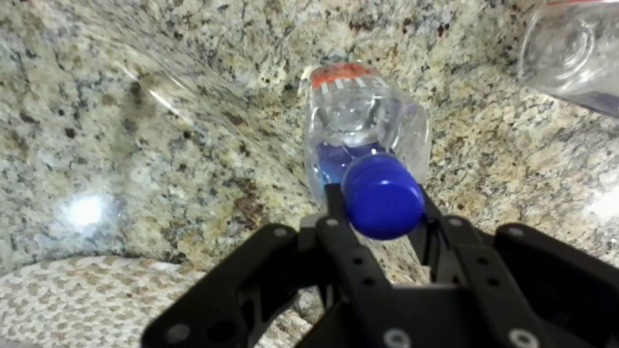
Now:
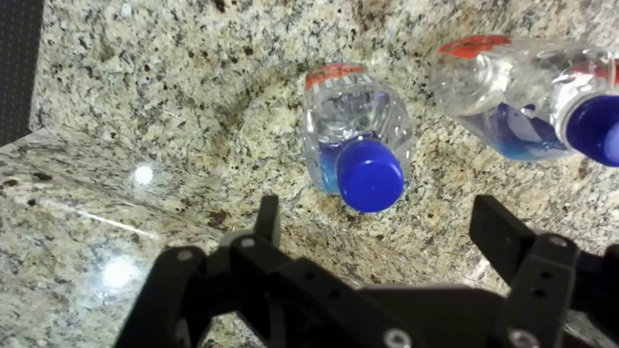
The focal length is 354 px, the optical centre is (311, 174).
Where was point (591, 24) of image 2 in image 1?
out of view
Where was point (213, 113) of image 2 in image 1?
[263, 7]
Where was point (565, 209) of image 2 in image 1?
[608, 245]
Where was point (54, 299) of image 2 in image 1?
[11, 141]
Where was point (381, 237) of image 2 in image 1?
hidden
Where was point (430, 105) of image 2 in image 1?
[507, 74]
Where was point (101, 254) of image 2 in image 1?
[87, 97]
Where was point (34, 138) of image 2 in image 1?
out of view
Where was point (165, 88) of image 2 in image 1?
out of view
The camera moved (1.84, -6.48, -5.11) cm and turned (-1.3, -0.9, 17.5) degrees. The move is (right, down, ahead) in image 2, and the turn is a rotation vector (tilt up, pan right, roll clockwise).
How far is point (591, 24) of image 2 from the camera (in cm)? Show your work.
Match in image 1: out of view, so can't triangulate
Estimated depth ≈ 30.2 cm
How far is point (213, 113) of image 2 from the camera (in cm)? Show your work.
Match in image 1: (263, 7)
Lens distortion: small
Corrected for the turn = (263, 7) rotated by (1.3, 0.9, -17.5) degrees = (219, 19)
Shift in y = 19 - 113 = -94 px
Pixels from centre = 19 - 174 = -155 px
Depth = (focal length * move down - pixels from centre * move ahead) / shift = (354 * (-6.48) - (-155) * (-5.11)) / (-94) = (-2293.92 - 792.05) / (-94) = -3085.97 / (-94) = 32.8 cm
